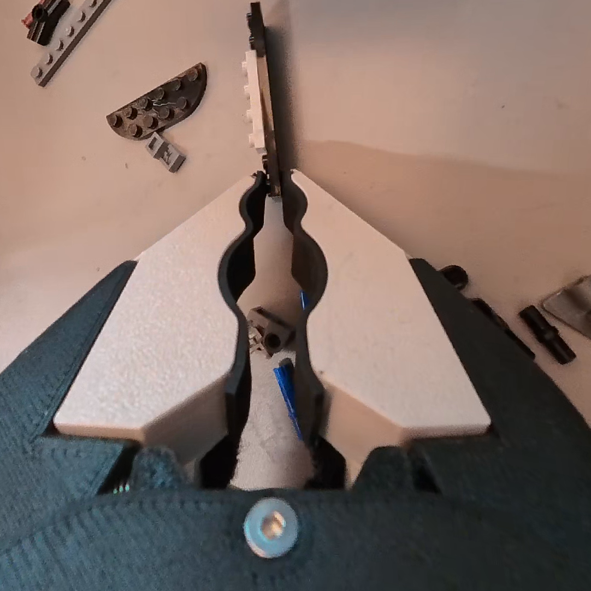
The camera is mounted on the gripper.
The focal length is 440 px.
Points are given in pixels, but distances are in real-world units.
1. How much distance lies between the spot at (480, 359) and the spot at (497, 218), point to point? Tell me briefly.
Best guess: 2.7 in.
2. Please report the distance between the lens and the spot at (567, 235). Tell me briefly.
4.9 in from the camera.
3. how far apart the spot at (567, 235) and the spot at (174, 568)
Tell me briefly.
Close to 4.9 in.
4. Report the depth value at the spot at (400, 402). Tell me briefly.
Somewhere near 2.8 in.
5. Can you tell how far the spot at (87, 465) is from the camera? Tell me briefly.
I'd say 2.5 in.
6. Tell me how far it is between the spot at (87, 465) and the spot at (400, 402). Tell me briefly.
I'd say 1.8 in.
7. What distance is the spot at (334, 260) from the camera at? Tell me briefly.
I'd estimate 3.8 in.
